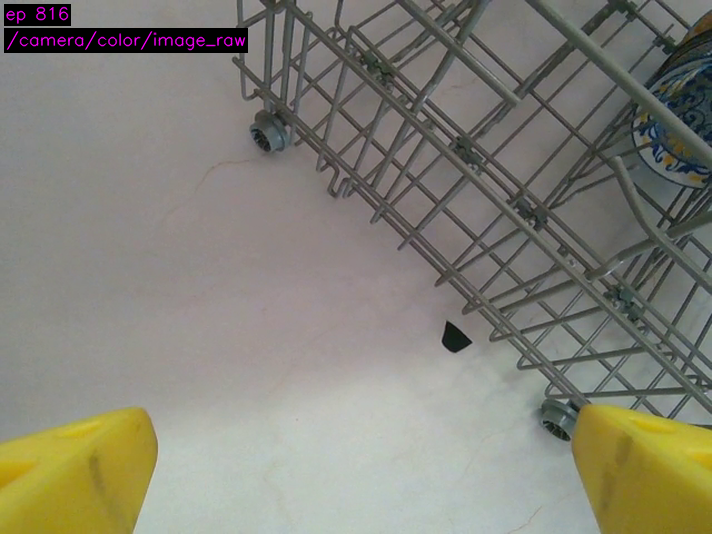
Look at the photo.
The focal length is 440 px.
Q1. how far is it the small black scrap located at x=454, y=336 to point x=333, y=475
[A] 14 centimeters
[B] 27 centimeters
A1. A

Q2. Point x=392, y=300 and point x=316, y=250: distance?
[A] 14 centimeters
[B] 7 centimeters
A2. B

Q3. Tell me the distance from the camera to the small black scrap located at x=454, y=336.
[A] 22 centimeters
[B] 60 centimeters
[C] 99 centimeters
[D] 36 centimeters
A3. D

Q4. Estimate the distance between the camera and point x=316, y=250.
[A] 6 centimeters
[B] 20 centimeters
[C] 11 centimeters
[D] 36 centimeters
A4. D

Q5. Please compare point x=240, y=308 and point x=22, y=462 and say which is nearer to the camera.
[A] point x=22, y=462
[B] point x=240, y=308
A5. A

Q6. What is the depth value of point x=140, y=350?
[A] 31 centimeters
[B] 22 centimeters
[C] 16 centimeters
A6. A

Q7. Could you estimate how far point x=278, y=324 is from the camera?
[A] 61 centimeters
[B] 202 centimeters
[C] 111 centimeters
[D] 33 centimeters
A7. D

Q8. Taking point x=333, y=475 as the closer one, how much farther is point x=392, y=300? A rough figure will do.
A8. 5 centimeters

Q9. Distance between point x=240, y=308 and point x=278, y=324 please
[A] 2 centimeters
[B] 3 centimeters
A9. B

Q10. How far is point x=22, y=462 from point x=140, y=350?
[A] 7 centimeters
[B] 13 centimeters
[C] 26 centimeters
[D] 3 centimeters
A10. C

